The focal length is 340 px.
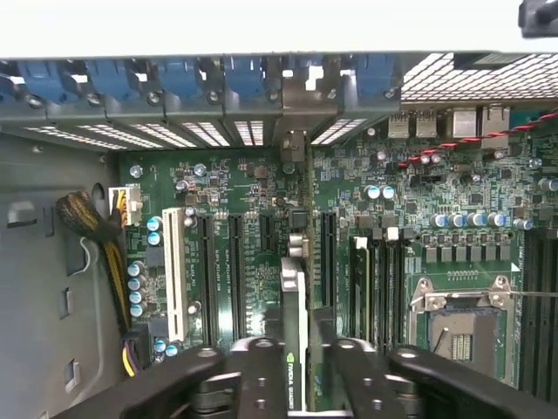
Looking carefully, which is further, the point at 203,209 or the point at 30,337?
the point at 203,209

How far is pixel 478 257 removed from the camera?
0.765 ft

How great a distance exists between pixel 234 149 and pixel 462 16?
0.165 meters

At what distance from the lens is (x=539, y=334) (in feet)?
0.799

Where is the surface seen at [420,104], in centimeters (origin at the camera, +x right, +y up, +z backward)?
(8.2, 6.3, -19.6)

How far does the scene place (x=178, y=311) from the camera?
220mm

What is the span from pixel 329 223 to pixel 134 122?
14.0cm

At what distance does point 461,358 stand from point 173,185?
0.772 feet

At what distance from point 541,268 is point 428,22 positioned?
236 mm

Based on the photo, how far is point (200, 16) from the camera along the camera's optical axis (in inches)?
2.97

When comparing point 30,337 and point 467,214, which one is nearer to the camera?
point 30,337

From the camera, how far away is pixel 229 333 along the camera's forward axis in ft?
0.774

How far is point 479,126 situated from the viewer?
0.669 feet

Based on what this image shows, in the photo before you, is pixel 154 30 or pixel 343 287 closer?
pixel 154 30

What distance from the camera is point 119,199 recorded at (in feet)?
0.657

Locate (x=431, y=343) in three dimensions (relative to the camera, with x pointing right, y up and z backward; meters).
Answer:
(0.108, -0.092, -0.241)

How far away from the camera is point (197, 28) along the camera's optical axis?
7.6cm

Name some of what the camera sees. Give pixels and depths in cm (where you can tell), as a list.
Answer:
- motherboard (436,201): 23.5 cm
- gpu (294,324)
